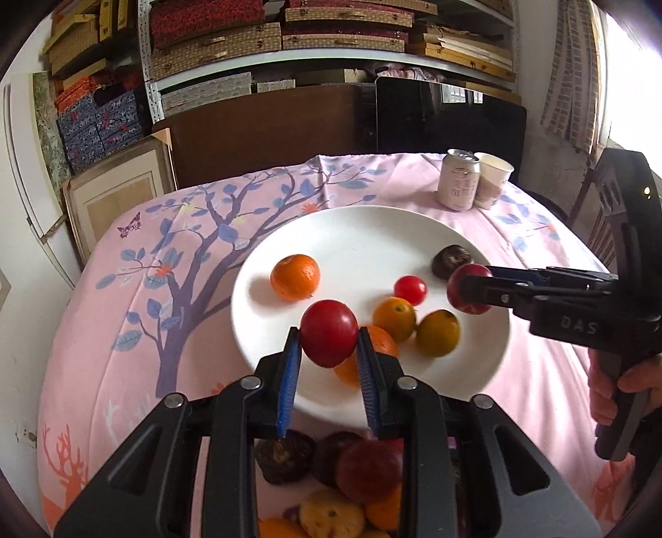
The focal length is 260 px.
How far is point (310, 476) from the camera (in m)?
0.134
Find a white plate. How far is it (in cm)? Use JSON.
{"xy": [364, 247], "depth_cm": 29.5}
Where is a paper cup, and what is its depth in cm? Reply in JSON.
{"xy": [495, 171], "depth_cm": 31.4}
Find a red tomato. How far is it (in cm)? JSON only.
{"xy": [329, 327], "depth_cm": 10.8}
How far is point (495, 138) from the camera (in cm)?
98.3
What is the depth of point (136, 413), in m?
0.152
